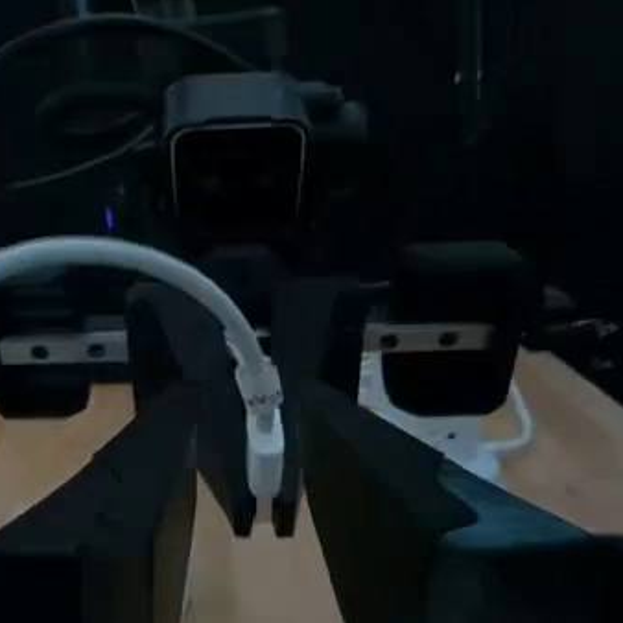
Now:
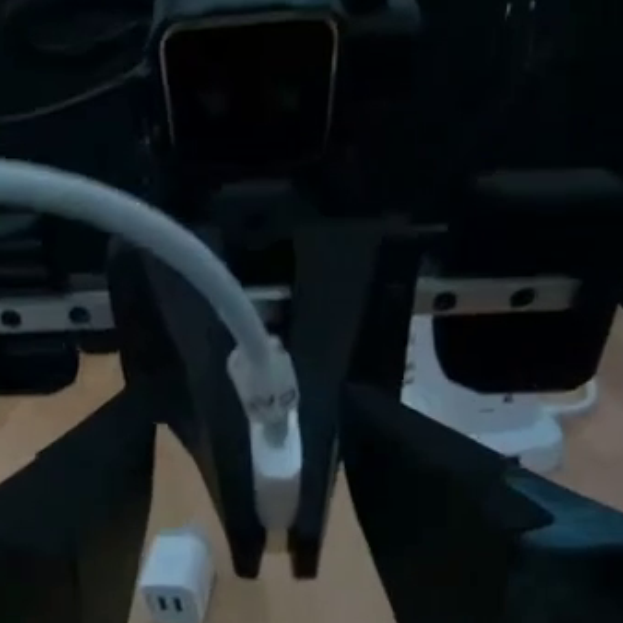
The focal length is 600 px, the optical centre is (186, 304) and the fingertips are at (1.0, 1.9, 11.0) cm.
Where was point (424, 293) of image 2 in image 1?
[372, 335]
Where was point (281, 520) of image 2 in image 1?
[268, 490]
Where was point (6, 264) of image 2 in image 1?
[39, 307]
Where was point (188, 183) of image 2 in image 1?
[188, 245]
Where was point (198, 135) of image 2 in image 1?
[197, 209]
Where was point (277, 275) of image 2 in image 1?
[257, 319]
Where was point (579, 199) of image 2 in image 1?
[483, 269]
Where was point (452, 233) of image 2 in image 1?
[393, 288]
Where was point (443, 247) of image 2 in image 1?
[388, 300]
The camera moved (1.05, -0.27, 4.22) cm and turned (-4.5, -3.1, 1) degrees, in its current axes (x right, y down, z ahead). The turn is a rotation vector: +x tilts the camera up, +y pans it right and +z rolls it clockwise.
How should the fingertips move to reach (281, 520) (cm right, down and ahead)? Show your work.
Match in image 1: (268, 490)
Lens distortion: small
Without the rotation = (268, 490) rotated by (4.5, 3.1, -1) degrees = (302, 439)
Disparity in y = 439 - 520 = -81 px
Pixels from centre = 439 - 304 = 135 px
Depth = (focal length × move down - pixels from centre × move ahead) / disparity = (600 × (-0.27) - 135 × 4.22) / (-81) = (-162 - 569.7) / (-81) = -731.7 / (-81) = 9.0 cm
Right of the camera = (x - centre x) × depth / focal length = (281 - 186) × 9.0 / 600 = 1.4 cm
Down from the camera = (y - centre y) × depth / focal length = (520 - 304) × 9.0 / 600 = 3.2 cm
From the fingertips = (right, down, depth) - fingertips = (1.4, 3.2, 9.0) - (1.0, 1.9, 11.0) = (0.4, 1.3, -2.0) cm
Between the fingers? yes
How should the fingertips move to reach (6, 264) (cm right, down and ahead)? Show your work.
Match in image 1: (39, 307)
Lens distortion: small
Without the rotation = (39, 307) rotated by (4.5, 3.1, -1) degrees = (72, 262)
Disparity in x = 72 - 6 = 66 px
Pixels from centre = 72 - 186 = -114 px
Depth = (focal length × move right - pixels from centre × move ahead) / disparity = (600 × 1.05 - (-114) × 4.22) / 66 = (630 - (-481.08)) / 66 = 1111.08 / 66 = 16.8 cm
Right of the camera = (x - centre x) × depth / focal length = (6 - 186) × 16.8 / 600 = -5.0 cm
Down from the camera = (y - centre y) × depth / focal length = (264 - 304) × 16.8 / 600 = -1.1 cm
From the fingertips = (right, down, depth) - fingertips = (-5.0, -1.1, 16.8) - (1.0, 1.9, 11.0) = (-6.0, -3.0, 5.8) cm
Between the fingers? no
